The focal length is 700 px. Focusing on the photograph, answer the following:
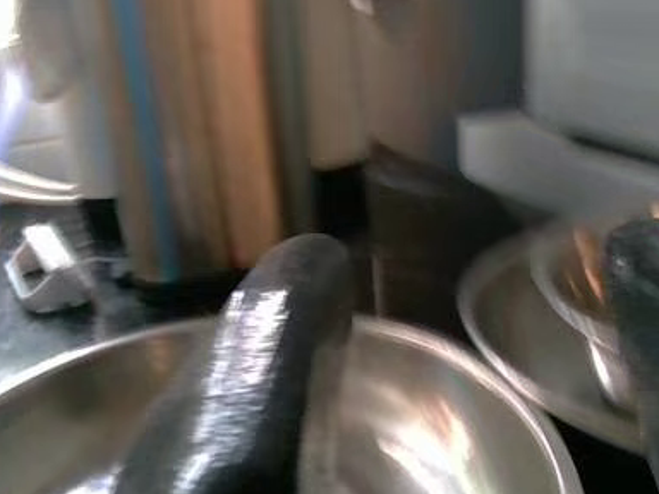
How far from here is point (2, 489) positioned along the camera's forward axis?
0.707 ft

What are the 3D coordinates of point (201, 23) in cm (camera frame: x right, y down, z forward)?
(-6.2, -10.8, 32.9)

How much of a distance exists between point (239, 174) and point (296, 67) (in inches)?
2.56

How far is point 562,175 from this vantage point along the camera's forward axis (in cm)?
47.2

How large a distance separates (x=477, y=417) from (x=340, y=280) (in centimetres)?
13.0

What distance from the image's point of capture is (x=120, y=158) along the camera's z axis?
0.344m

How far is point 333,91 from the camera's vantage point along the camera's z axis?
1.438ft

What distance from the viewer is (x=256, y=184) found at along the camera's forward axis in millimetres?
361

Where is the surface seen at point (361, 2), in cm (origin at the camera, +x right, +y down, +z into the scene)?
(2.2, -17.3, 47.9)

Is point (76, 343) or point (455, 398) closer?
point (455, 398)

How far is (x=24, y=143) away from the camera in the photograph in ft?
1.711

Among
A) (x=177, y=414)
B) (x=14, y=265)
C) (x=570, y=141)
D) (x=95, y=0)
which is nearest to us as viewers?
(x=177, y=414)

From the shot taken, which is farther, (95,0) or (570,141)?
(570,141)

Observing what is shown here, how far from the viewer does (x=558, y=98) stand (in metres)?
0.471

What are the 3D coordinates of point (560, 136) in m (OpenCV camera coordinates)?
(0.163, -0.079, 0.478)

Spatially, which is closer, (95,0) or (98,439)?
(98,439)

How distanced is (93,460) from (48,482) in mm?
14

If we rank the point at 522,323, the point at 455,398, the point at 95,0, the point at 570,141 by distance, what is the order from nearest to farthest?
1. the point at 455,398
2. the point at 522,323
3. the point at 95,0
4. the point at 570,141

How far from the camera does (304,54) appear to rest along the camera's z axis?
0.380 meters

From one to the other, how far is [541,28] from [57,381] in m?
0.391

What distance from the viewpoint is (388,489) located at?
20.5 centimetres

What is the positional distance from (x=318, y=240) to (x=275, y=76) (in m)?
0.271

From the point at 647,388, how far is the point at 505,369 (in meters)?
0.122
